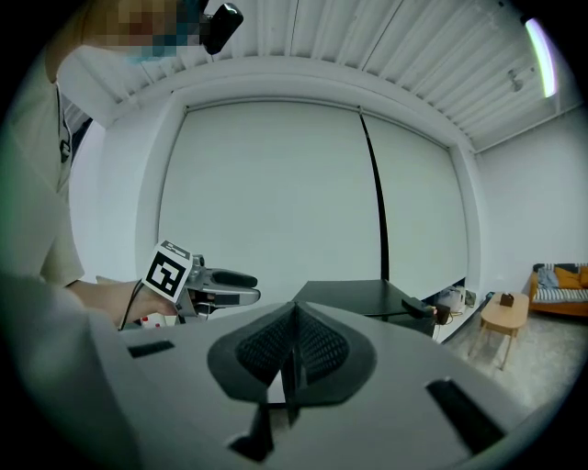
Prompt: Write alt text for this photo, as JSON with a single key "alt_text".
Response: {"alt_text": "Fisheye view of a bright white room with large pale blinds, a person's arm with a marker cube at the wrist on the left, and a wooden table and sofa on the right."}

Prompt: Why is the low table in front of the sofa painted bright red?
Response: It isn't red; it's a light wood colour.

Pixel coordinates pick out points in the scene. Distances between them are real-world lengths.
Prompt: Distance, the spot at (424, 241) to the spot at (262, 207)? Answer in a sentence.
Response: A straight line from the spot at (424, 241) to the spot at (262, 207) would be 1518 millimeters long.

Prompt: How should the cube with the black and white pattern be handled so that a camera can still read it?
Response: Keep its printed faces clean and uncovered.

